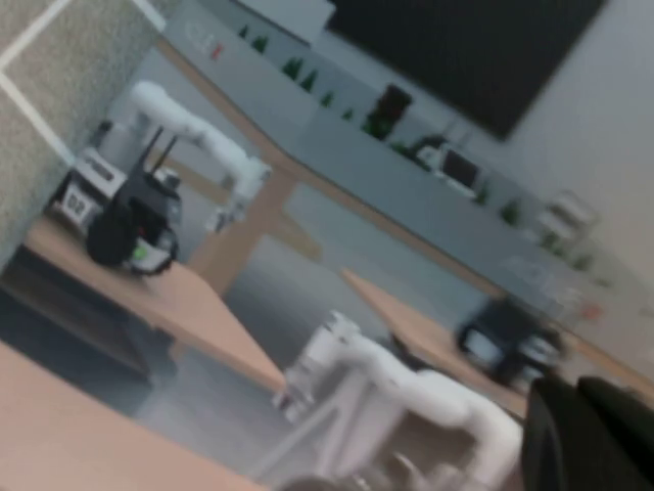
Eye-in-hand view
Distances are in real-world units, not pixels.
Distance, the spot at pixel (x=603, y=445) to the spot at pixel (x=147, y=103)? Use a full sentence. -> distance from the spot at pixel (x=603, y=445) to the spot at pixel (x=147, y=103) is roughly 5 inches
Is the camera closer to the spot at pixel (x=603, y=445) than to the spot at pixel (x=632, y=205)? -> Yes
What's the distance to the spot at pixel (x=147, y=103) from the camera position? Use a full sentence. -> Relative to the camera, the spot at pixel (x=147, y=103) sits at a depth of 6 inches.
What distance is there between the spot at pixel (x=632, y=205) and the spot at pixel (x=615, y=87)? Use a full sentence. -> A straight line from the spot at pixel (x=632, y=205) to the spot at pixel (x=615, y=87) would be 1 inch long.
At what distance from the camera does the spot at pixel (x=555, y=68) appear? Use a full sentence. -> The spot at pixel (x=555, y=68) appears at a camera distance of 5 inches.
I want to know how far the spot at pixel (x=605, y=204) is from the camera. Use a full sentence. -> In camera coordinates, the spot at pixel (x=605, y=204) has a depth of 5 inches.
